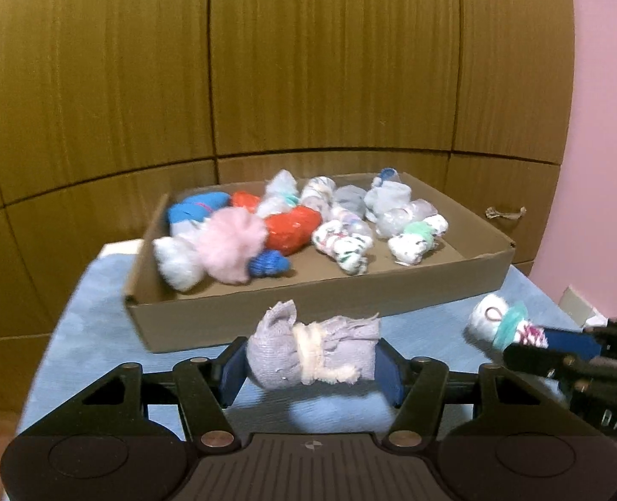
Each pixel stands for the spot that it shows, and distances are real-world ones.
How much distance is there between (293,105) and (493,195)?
36.4 cm

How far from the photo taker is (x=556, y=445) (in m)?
0.042

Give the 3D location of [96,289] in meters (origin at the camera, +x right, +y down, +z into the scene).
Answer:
(-0.203, 0.034, 0.254)

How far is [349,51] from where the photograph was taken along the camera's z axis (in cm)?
31.9

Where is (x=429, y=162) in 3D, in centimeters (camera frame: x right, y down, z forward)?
(17.0, -12.6, 41.7)

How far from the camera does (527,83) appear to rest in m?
0.377

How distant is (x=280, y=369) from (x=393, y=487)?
0.275 feet

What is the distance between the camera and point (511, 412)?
5.9cm

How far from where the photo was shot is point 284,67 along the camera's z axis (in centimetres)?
31.7

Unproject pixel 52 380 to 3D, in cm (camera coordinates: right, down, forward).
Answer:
(-18.5, 9.0, 15.9)

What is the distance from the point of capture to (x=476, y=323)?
0.182m

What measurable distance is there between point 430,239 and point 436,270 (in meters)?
0.076

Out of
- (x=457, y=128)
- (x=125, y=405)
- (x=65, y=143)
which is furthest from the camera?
(x=457, y=128)

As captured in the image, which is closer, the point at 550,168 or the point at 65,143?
the point at 65,143

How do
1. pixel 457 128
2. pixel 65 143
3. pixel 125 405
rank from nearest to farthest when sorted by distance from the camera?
pixel 125 405 → pixel 65 143 → pixel 457 128

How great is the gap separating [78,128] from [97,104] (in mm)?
35

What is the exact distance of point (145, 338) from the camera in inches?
7.17

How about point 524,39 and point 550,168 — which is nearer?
point 524,39

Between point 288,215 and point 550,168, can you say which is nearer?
point 288,215

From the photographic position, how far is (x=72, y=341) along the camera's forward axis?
7.65 inches

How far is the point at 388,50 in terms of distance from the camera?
0.325 m

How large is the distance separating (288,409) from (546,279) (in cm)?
68.0

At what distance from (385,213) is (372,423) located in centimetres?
21.6
